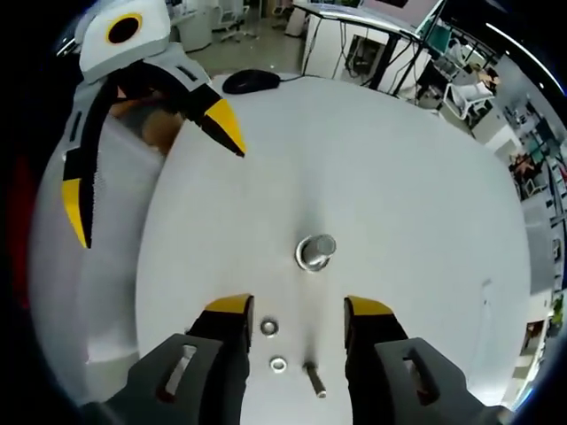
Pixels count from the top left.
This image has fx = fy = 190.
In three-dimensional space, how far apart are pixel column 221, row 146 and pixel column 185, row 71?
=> I'd say 14.9 centimetres.
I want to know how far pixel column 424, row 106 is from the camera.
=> 141.3 centimetres.
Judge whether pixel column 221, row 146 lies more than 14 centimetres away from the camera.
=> Yes.
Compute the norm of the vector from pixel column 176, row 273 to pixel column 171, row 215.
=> Around 7.2 centimetres.
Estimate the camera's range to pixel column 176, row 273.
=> That's 17.9 centimetres.
